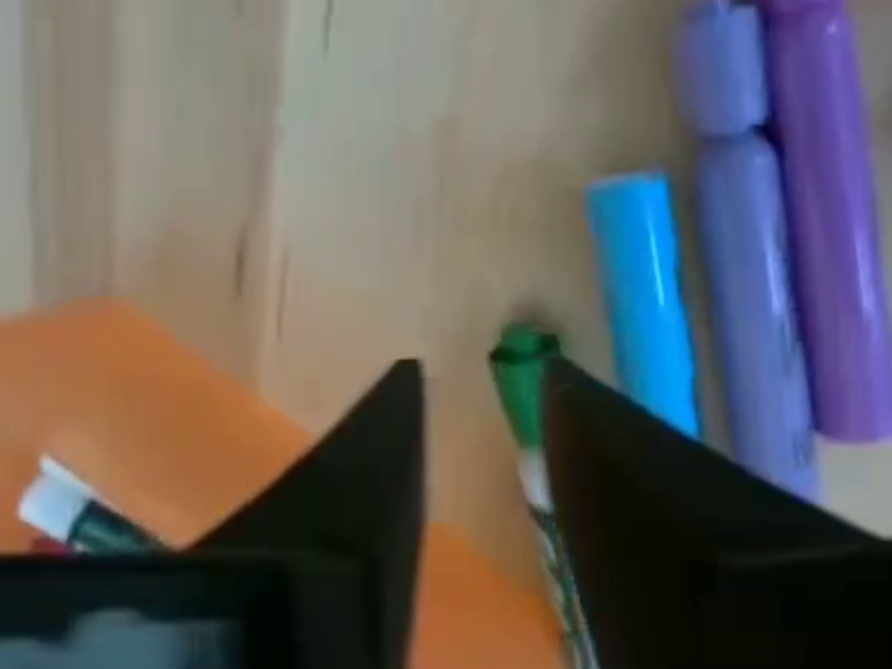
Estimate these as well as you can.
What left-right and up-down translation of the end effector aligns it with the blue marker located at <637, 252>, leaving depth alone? Right: 36 millimetres; up: 4 millimetres.
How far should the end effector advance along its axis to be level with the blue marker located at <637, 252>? 56 millimetres.
